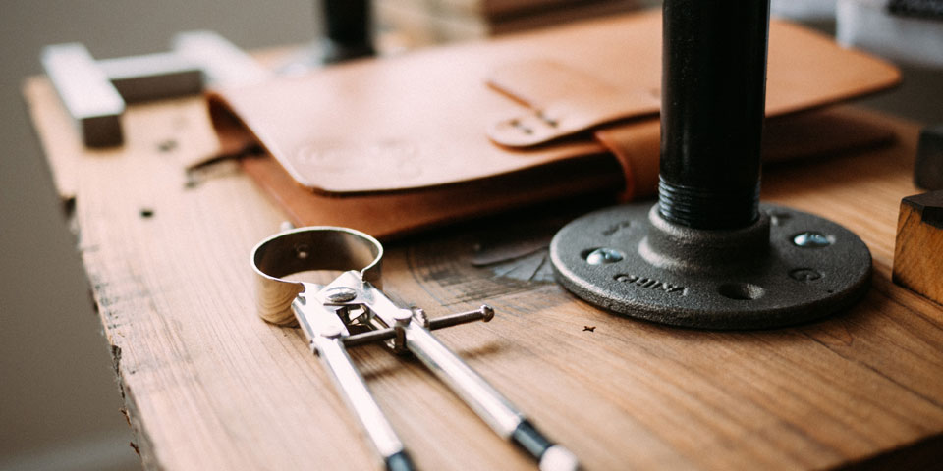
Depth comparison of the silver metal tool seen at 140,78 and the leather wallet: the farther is the silver metal tool.
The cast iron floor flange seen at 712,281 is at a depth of 0.363 m.
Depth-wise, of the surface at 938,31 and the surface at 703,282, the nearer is the surface at 703,282.
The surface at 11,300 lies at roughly 0.792 m from the camera.
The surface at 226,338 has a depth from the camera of 0.363 m.
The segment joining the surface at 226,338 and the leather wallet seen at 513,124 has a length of 0.125 m.
